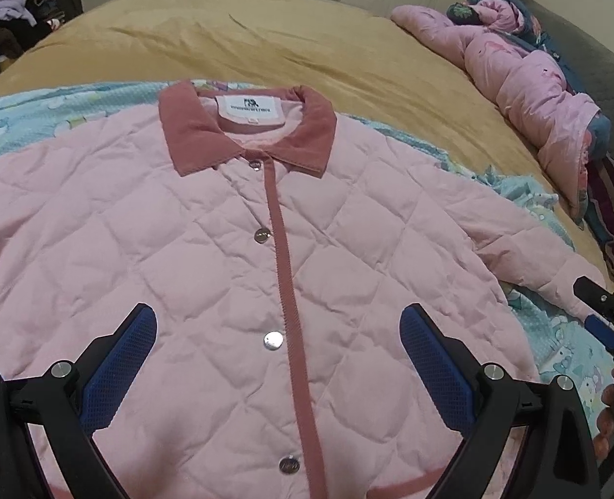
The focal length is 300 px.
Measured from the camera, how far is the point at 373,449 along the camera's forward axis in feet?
0.597

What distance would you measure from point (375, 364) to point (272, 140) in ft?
0.891

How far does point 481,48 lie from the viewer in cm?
79.9

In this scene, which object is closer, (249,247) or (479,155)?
(249,247)

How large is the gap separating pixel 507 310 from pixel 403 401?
17.9cm

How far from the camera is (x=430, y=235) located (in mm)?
317

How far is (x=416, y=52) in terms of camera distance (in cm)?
91.6

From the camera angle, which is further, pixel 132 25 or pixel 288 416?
pixel 132 25

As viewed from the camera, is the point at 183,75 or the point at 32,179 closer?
the point at 32,179

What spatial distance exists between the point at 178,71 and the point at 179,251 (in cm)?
39.0

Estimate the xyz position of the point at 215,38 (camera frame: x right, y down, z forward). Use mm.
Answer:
(-204, -490, 546)

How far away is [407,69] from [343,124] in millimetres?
554

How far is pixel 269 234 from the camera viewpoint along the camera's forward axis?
0.909 feet

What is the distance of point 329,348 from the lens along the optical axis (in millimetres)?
226

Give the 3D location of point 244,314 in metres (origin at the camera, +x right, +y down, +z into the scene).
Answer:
(-0.048, 0.051, 0.227)

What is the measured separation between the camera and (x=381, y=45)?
2.723 feet

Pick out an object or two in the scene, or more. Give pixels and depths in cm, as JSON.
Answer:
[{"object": "bed", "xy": [277, 39], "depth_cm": 61.3}]

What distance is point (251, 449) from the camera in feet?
0.547
